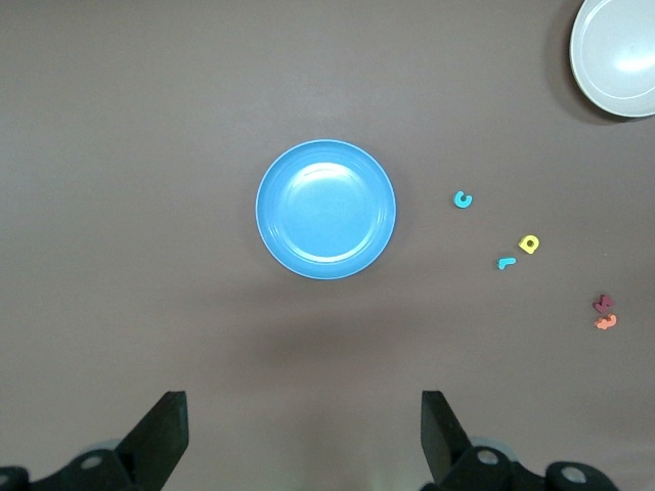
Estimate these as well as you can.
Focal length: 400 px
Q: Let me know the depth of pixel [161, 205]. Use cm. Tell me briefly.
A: Pixel [161, 205] has a depth from the camera of 57.7 centimetres.
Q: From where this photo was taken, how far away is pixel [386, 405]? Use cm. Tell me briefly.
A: The camera is separated from pixel [386, 405] by 63.8 centimetres.
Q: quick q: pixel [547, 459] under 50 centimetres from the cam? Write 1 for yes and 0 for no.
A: 0
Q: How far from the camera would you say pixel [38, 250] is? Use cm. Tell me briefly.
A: In camera coordinates, pixel [38, 250] has a depth of 58.4 centimetres.
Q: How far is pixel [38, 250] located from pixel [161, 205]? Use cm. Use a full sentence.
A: The real-world distance between pixel [38, 250] and pixel [161, 205] is approximately 19.8 centimetres.
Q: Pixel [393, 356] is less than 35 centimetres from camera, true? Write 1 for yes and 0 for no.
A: 0
